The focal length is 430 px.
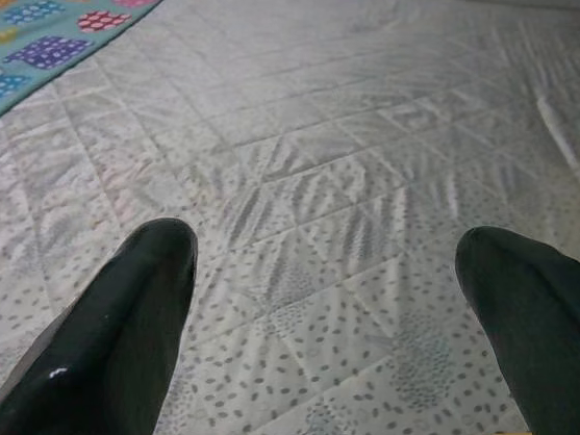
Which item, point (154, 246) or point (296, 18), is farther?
point (296, 18)

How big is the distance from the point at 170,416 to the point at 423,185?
1.513 ft

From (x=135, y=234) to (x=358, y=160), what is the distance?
0.608 meters

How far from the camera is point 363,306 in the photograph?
1.599 ft

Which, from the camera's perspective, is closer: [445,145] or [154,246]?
[154,246]

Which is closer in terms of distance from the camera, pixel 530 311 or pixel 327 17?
pixel 530 311

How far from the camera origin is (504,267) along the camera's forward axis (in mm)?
84

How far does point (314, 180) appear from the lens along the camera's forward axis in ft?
2.105

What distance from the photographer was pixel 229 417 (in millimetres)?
400

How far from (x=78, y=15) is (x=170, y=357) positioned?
1.216m

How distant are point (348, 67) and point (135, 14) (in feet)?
1.896

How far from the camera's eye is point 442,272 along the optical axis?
0.524 m

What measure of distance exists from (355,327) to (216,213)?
0.248 metres

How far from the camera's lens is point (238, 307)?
48.4 cm

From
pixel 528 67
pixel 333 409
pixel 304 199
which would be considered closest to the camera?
pixel 333 409

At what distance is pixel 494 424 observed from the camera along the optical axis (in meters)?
0.399

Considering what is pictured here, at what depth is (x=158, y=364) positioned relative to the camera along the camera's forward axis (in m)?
0.080

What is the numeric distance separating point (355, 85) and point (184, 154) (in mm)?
383

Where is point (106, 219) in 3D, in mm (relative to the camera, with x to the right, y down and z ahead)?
(-250, 2, 583)

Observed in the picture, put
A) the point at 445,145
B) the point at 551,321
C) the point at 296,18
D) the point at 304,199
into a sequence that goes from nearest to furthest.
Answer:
the point at 551,321
the point at 304,199
the point at 445,145
the point at 296,18

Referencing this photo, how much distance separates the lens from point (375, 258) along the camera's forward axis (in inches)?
21.17

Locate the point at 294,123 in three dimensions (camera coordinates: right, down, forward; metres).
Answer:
(0.008, -0.167, 0.747)

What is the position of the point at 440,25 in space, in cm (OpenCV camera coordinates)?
(39.3, -50.0, 107.7)
